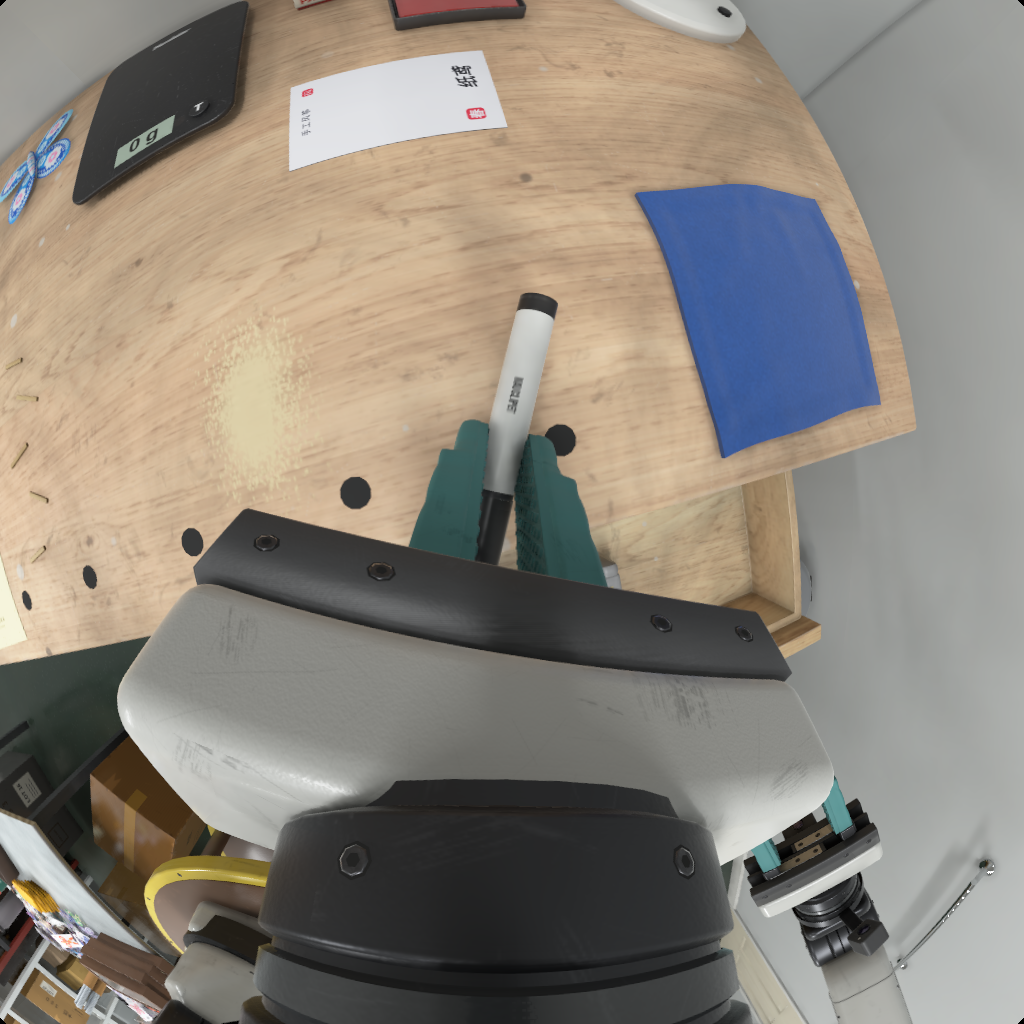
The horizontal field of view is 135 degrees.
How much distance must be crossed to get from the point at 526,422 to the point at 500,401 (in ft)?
0.04

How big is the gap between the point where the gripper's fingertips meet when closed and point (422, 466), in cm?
7.0

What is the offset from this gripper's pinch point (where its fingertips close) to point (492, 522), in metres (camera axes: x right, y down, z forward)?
(-0.004, 0.029, -0.009)

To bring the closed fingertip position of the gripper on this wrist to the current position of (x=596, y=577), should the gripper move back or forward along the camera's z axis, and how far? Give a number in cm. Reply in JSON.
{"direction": "back", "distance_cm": 8.3}

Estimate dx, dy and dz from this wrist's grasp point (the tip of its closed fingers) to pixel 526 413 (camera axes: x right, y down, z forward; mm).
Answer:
(10, -15, -11)

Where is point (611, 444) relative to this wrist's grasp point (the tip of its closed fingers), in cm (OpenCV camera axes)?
(6.3, -1.5, 6.3)

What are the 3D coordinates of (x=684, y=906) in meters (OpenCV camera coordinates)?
(0.016, 0.037, 0.027)

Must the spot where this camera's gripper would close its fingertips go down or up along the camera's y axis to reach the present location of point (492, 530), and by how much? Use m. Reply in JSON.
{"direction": "down", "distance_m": 0.032}

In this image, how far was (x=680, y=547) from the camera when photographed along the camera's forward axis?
432 millimetres

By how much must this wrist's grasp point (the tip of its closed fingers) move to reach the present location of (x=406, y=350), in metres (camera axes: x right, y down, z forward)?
(-0.055, -0.066, 0.044)

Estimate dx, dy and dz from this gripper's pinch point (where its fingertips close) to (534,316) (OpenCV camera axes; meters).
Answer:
(0.014, -0.056, -0.017)

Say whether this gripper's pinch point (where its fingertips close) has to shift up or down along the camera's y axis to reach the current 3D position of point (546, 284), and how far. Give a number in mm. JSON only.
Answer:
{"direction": "up", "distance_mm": 109}

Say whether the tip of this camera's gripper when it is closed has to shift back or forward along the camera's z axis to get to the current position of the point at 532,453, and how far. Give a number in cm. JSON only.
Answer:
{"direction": "back", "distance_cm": 2.4}

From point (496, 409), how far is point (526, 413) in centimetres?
1.2

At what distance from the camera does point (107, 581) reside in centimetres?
21.8

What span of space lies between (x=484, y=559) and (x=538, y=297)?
0.11 m

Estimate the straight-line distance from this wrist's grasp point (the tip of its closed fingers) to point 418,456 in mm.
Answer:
71

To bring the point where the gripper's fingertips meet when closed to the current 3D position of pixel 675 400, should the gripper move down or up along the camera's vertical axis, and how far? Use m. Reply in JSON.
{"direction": "up", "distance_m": 0.044}

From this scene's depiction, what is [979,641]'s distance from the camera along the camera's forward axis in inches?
16.29

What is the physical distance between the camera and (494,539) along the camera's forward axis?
176mm
